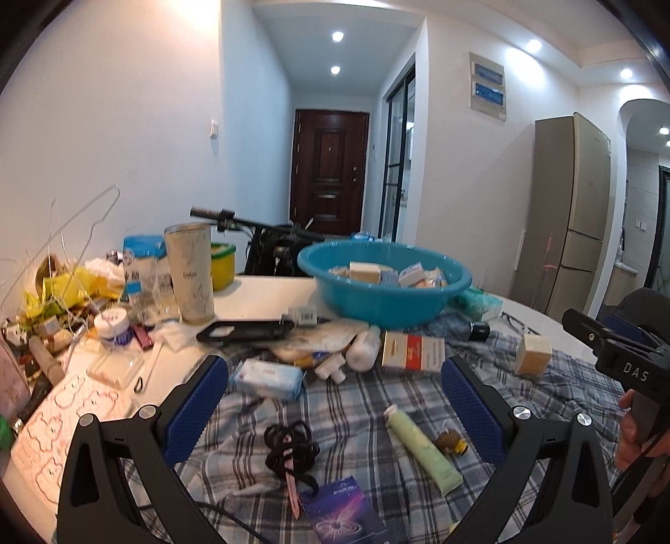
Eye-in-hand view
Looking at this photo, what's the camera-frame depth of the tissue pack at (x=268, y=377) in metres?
0.275 metres.
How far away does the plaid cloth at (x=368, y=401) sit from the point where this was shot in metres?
0.283 metres.
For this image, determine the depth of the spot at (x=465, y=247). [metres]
1.643 metres.
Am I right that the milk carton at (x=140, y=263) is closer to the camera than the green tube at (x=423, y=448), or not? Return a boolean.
False
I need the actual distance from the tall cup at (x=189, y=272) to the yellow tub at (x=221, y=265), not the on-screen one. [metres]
0.162 metres.
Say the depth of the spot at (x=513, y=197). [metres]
1.486 metres.
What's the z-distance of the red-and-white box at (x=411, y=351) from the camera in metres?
0.330 metres.
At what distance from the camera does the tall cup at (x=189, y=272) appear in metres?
0.358 metres.
